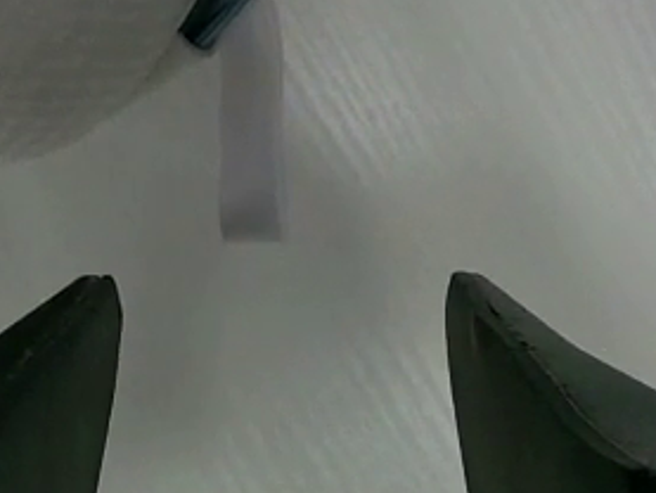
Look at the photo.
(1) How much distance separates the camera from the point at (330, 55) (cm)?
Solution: 20.0 centimetres
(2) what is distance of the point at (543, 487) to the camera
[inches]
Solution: 3.8 inches
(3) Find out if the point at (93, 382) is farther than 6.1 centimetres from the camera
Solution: yes
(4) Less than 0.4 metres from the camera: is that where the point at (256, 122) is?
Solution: yes
